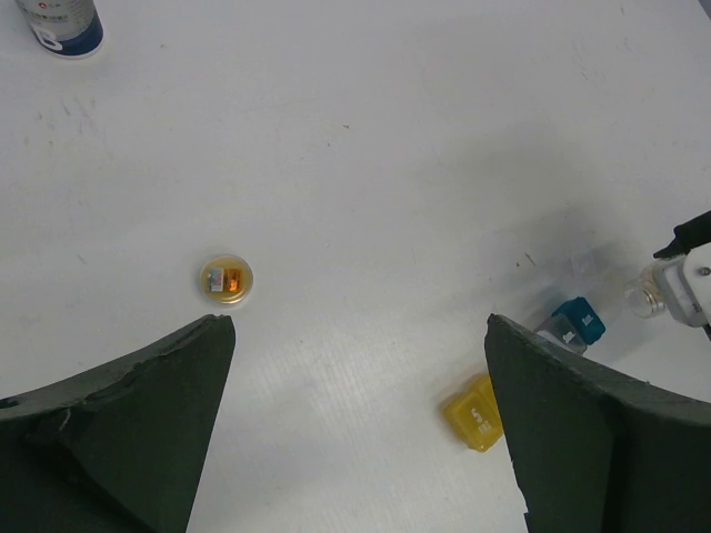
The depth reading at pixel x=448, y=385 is 362 mm.
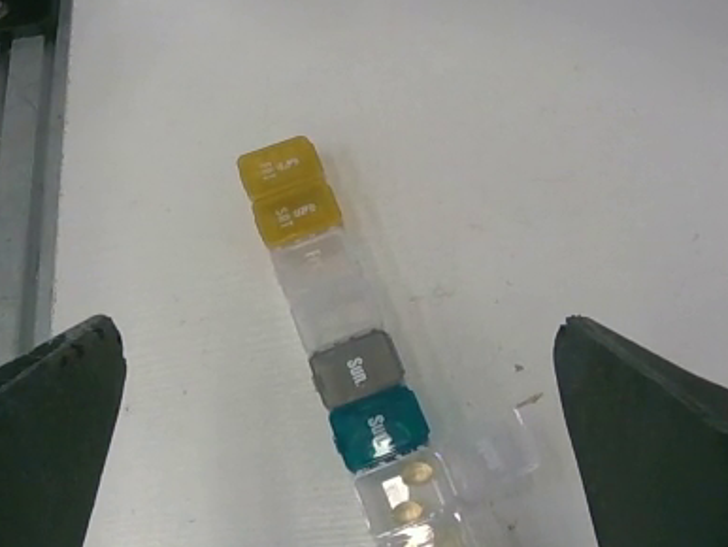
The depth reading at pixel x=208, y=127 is 423 mm.
